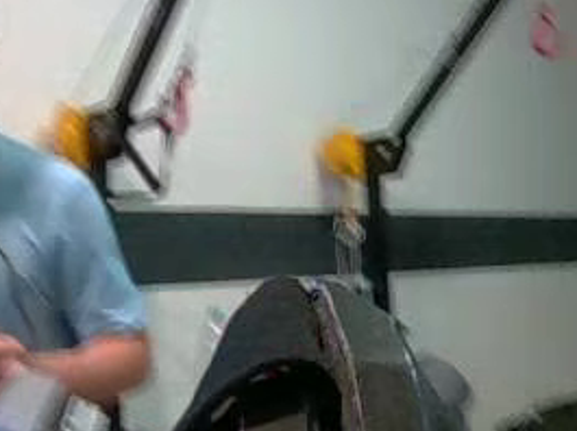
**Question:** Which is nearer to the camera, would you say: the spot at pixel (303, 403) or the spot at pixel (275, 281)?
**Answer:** the spot at pixel (303, 403)

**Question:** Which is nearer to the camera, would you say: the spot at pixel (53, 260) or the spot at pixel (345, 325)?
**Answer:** the spot at pixel (345, 325)

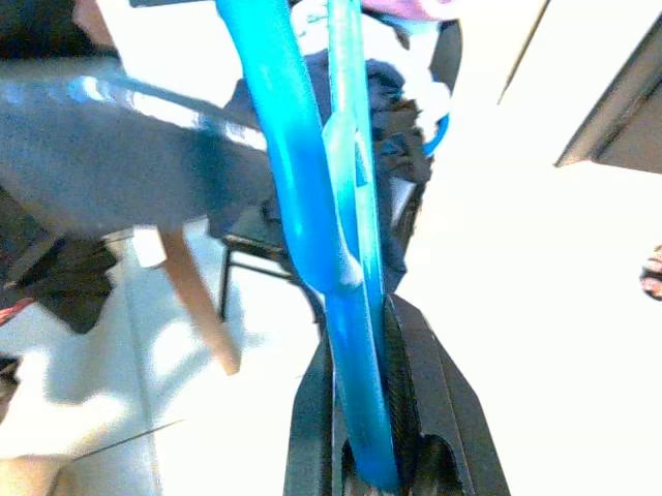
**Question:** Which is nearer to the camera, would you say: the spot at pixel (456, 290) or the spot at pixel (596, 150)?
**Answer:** the spot at pixel (456, 290)

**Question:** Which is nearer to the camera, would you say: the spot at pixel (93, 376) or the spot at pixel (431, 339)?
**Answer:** the spot at pixel (431, 339)

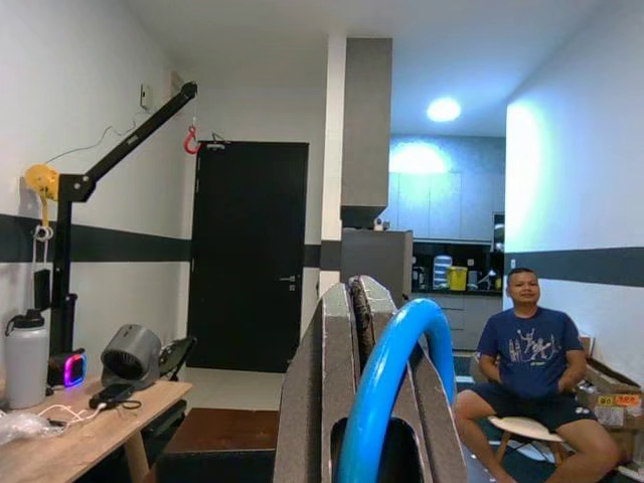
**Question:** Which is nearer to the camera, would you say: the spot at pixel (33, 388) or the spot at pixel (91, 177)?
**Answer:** the spot at pixel (33, 388)

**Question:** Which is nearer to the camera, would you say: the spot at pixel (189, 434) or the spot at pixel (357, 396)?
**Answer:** the spot at pixel (357, 396)

